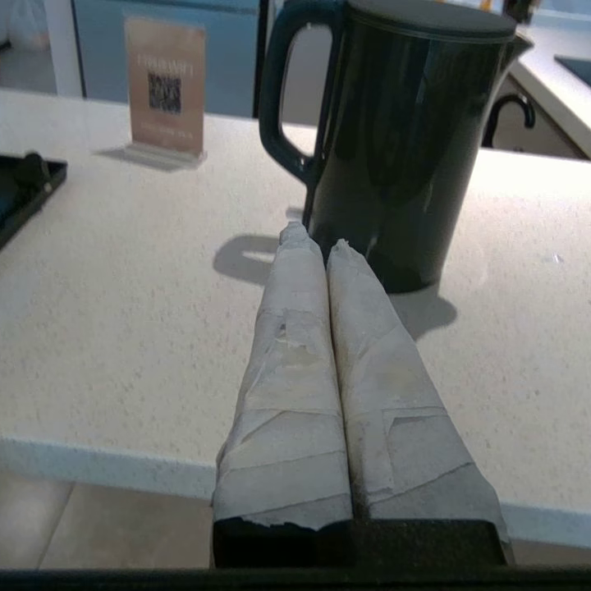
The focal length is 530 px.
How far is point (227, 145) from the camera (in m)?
0.712
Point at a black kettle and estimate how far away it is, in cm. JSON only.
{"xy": [400, 140], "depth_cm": 40.3}
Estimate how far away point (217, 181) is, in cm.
62.5
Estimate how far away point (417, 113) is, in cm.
38.8
